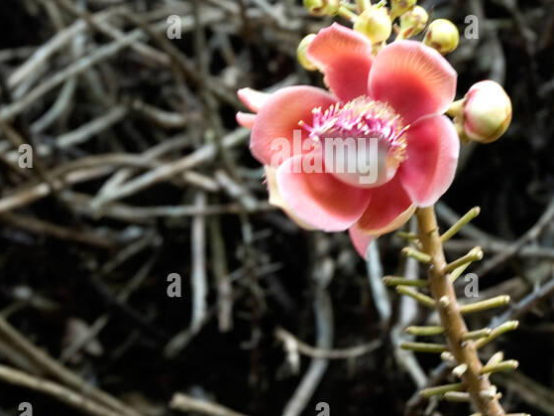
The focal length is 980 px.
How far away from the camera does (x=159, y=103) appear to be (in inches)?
42.4

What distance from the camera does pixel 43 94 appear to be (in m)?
1.02

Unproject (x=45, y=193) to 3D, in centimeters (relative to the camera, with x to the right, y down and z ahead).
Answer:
(-21, -1, 89)

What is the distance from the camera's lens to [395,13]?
0.38 metres

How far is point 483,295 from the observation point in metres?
0.82

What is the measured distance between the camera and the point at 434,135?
365 mm

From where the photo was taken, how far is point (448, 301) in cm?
33

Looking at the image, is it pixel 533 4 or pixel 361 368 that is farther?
pixel 533 4

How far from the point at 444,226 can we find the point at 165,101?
366 mm

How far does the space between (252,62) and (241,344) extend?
0.92 feet

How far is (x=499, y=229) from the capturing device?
88 centimetres

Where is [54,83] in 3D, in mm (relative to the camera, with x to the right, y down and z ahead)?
(-211, -118, 941)

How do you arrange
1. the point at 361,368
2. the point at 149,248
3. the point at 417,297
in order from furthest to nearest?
1. the point at 149,248
2. the point at 361,368
3. the point at 417,297

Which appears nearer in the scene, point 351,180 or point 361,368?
point 351,180

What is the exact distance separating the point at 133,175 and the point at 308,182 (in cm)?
67

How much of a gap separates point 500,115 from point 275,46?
0.62 metres

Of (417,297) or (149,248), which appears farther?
(149,248)

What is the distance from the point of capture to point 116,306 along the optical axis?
0.91 metres

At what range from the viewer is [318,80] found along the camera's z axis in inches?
36.0

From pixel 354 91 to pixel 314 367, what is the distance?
0.43 meters

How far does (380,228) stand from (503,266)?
44cm

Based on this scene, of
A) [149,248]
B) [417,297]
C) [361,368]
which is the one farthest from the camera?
[149,248]

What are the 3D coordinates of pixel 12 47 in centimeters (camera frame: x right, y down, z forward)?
(-31, -19, 116)
